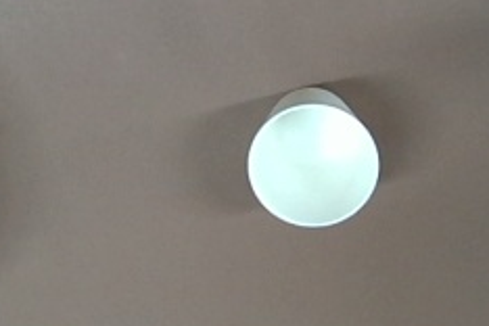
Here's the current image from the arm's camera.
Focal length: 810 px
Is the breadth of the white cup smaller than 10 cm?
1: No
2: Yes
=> 2
